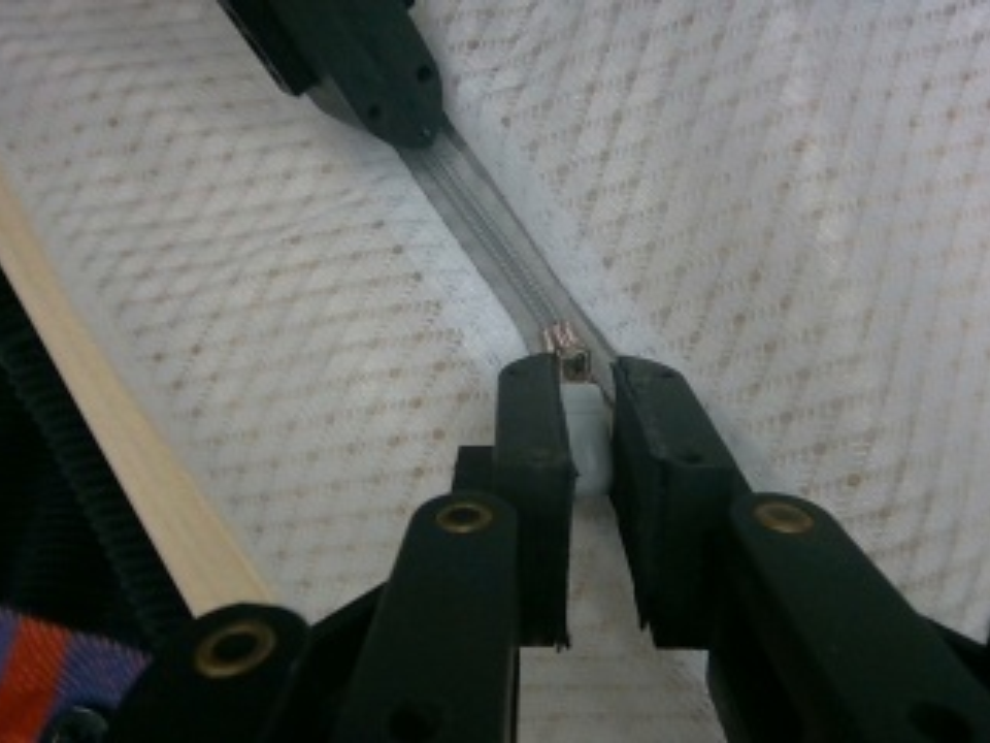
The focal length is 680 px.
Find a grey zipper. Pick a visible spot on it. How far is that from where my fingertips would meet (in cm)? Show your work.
Where the fingertips would meet: pixel (581, 410), depth ≈ 11.2 cm
Grey zipper: pixel (459, 187), depth ≈ 12.9 cm
Forward = object depth − fingertip depth = 12.9 − 11.2 = 1.7 cm
Right of the fingertips ≈ -2.2 cm
Down from the fingertips ≈ -4.2 cm
Total distance = √(forward² + right² + down²) = √(1.7² + (-2.2)² + (-4.2)²) = 5.0 cm
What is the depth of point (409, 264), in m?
0.128
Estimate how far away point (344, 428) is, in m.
0.125
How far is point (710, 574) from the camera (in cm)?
7.4
